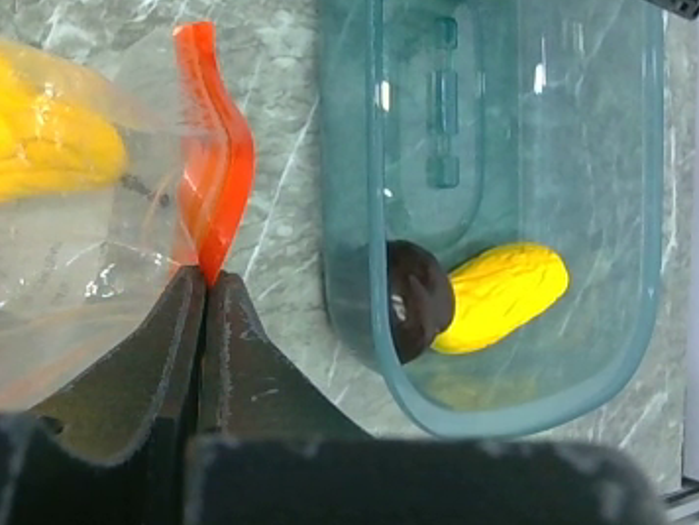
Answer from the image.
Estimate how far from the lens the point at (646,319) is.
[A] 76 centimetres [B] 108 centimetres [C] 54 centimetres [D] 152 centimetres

C

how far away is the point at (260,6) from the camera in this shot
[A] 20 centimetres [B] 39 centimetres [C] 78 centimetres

B

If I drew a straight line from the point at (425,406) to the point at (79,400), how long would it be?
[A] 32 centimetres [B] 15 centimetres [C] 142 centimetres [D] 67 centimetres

A

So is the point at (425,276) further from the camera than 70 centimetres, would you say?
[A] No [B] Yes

A

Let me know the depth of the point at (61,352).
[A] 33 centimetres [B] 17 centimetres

A

